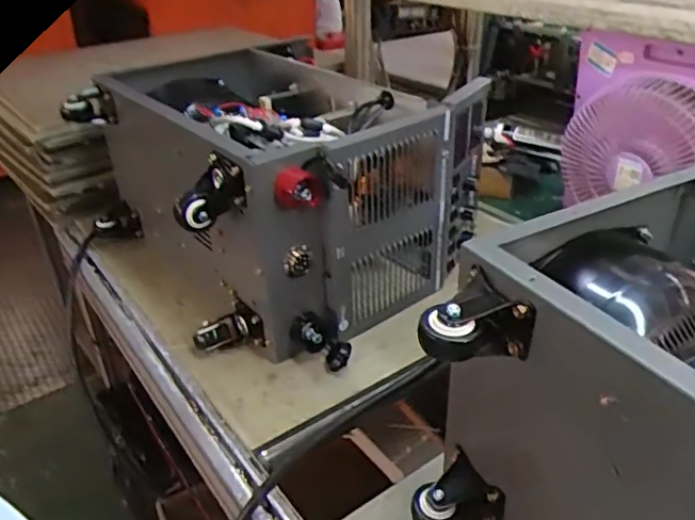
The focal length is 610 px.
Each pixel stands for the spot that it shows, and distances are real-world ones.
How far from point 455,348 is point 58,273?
2149 millimetres

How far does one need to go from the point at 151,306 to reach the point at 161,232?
4.69 inches

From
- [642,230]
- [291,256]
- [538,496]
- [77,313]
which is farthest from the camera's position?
[77,313]

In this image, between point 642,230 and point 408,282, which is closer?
point 642,230

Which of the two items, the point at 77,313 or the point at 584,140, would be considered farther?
the point at 77,313

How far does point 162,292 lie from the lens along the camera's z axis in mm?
964

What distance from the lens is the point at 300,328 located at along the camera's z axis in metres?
0.783

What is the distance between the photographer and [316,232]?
719mm

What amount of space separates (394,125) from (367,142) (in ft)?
0.178

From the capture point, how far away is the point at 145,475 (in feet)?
3.555

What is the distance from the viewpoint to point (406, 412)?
105.4 cm

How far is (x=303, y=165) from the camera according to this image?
0.683 m

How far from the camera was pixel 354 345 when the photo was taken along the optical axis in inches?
31.85

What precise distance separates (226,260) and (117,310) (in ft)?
0.798

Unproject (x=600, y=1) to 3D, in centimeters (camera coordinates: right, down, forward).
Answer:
(35.1, -35.8, 84.1)

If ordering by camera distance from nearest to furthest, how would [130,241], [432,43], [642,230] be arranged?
[642,230] < [130,241] < [432,43]

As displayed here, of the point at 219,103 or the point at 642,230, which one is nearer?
the point at 642,230

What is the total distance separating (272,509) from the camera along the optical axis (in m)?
0.604

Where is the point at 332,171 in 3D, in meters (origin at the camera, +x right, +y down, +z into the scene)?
(-0.017, -0.098, 0.672)

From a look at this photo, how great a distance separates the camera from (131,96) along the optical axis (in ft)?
2.948

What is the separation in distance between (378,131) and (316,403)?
331 mm

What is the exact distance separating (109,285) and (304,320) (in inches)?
15.12

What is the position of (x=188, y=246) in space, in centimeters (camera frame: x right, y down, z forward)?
(-24.1, -2.0, 91.8)
